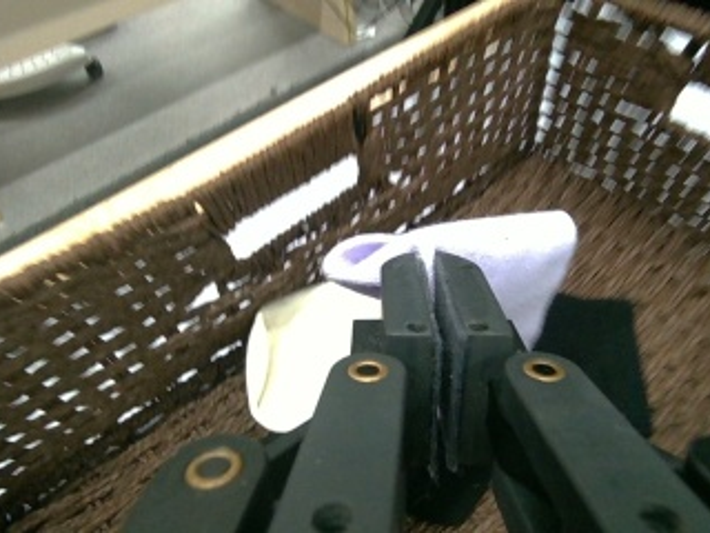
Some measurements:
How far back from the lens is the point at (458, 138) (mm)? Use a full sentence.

Measured from the camera, the point at (458, 138) is 281 millimeters away.

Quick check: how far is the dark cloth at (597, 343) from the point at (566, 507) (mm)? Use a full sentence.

The estimated distance from the point at (566, 507) to the dark cloth at (597, 343) is 213 millimeters.

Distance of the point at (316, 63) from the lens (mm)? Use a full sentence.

The point at (316, 63) is at a depth of 1589 millimeters.

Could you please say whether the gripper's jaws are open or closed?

Closed, or nearly so

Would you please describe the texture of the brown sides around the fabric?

Woven, with many small gaps

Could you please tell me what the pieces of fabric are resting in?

They are in a brown woven basket.

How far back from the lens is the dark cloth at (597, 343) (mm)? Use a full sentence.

The dark cloth at (597, 343) sits 239 millimeters from the camera.

